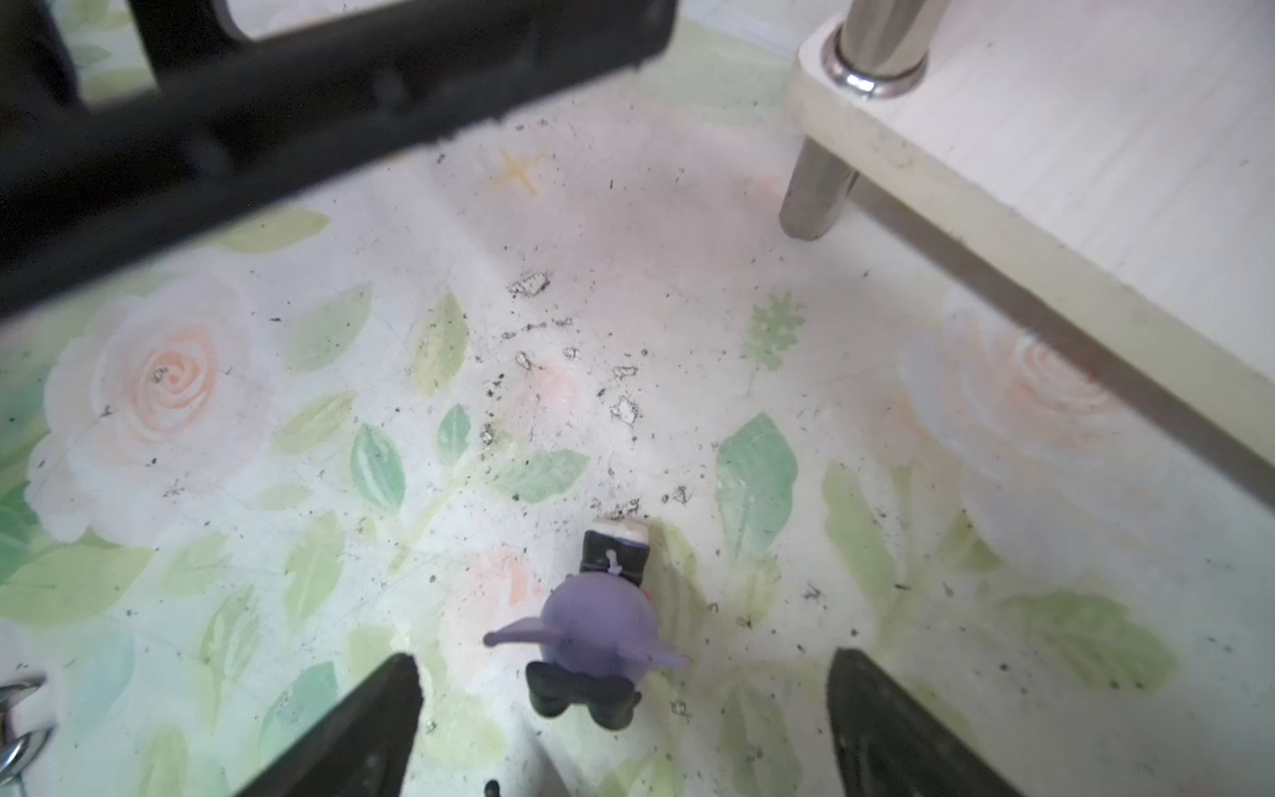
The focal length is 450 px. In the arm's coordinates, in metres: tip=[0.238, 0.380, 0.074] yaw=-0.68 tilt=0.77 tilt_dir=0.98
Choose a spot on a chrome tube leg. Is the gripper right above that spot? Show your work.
Chrome tube leg: pixel (821, 180)
Where the gripper would land: (629, 652)
Offset right in the image ≈ 0.073 m
Offset up in the image ≈ 0.150 m
Image right, in the arm's axes = (cos(yaw), sin(yaw)) = (cos(-0.68), sin(-0.68)) = (0.778, -0.629)
Image up, in the arm's axes = (-sin(yaw), cos(yaw)) = (0.629, 0.778)
Move = offset right · image right + offset up · image up = 0.073 · (0.778, -0.629) + 0.150 · (0.629, 0.778) = (0.151, 0.071) m
Target = tip + move = (0.238, 0.380) + (0.151, 0.071) = (0.389, 0.451) m
Length of the move = √(0.151² + 0.071²) = 0.167 m
Lined up (within 0.02 m)? 0.167 ≥ 0.02, so no
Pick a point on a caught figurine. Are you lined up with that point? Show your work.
Caught figurine: pixel (595, 629)
Where the gripper would land: (629, 652)
Offset right in the image ≈ -0.009 m
Offset up in the image ≈ 0.005 m
Image right, in the arm's axes = (cos(yaw), sin(yaw)) = (cos(-0.68), sin(-0.68)) = (0.778, -0.629)
Image up, in the arm's axes = (-sin(yaw), cos(yaw)) = (0.629, 0.778)
Move = offset right · image right + offset up · image up = -0.009 · (0.778, -0.629) + 0.005 · (0.629, 0.778) = (-0.004, 0.010) m
Target = tip + move = (0.238, 0.380) + (-0.004, 0.010) = (0.234, 0.390) m
Length of the move = √((-0.004)² + 0.010²) = 0.011 m
Lined up (within 0.02 m)? 0.011 < 0.02, so yes
